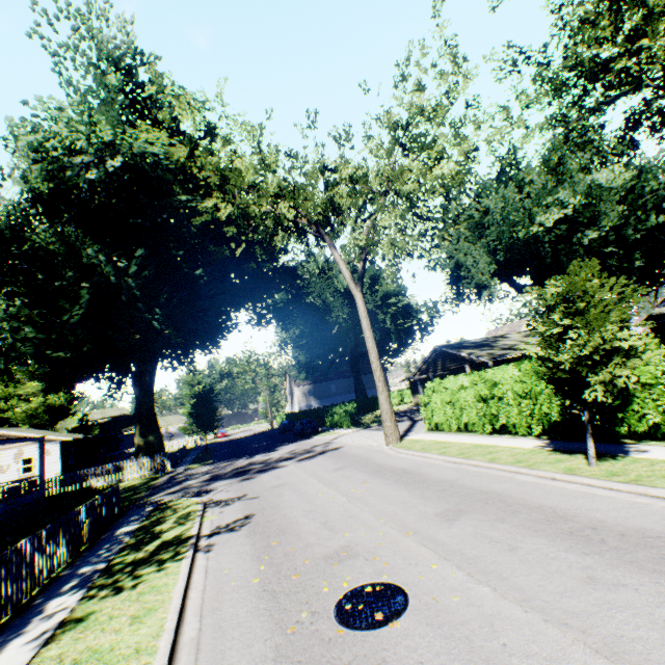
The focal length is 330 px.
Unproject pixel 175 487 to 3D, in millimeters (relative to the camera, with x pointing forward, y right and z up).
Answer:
(18391, -8707, -8592)

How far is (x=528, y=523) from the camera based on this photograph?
21.1 ft

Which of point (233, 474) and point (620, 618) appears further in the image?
point (233, 474)

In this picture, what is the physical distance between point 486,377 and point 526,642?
1803 cm

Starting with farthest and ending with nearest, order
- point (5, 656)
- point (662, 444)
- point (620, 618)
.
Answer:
1. point (662, 444)
2. point (5, 656)
3. point (620, 618)

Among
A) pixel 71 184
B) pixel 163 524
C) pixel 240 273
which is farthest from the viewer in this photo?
pixel 240 273

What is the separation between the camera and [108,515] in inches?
516

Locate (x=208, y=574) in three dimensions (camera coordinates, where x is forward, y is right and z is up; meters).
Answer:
(7.12, -2.66, -5.17)

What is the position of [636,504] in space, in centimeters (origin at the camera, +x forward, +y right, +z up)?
(634, 580, -328)

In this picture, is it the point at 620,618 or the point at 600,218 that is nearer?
the point at 620,618

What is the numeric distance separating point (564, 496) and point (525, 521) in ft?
5.10

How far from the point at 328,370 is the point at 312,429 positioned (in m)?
28.5

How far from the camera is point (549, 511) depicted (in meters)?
6.75

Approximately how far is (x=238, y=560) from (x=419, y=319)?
179 feet

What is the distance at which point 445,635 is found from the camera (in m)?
4.07

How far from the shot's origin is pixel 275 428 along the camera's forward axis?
193 feet

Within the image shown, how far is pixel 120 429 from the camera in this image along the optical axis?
43375 millimetres

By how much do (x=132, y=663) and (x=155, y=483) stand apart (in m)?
20.4

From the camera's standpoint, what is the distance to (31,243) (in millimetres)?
18594

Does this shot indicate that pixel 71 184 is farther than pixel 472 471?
Yes

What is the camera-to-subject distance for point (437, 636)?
4.07m

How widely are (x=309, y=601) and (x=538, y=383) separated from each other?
11498 millimetres

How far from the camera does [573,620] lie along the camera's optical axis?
3.89m
